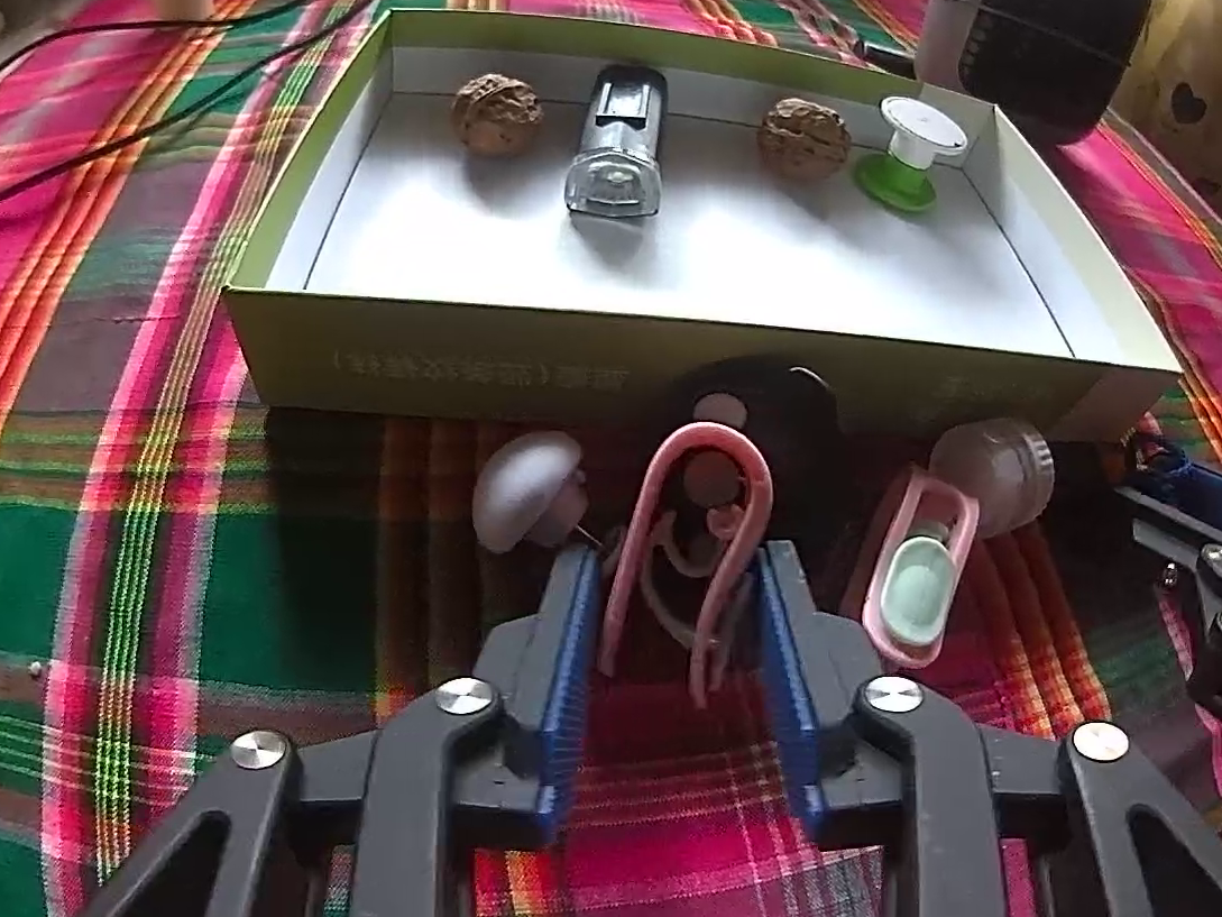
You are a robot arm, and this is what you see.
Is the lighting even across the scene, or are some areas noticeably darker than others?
The lighting is uneven, with a bright box interior and deep shadow in front of the box.
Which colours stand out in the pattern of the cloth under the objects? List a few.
Pink, green, orange and yellow
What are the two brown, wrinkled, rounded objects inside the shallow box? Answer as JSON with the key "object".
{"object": "walnuts"}
For this photo, is the small flashlight at pixel column 619, row 153 or the ribbed round cap at pixel column 995, row 473 closer to the camera?
the ribbed round cap
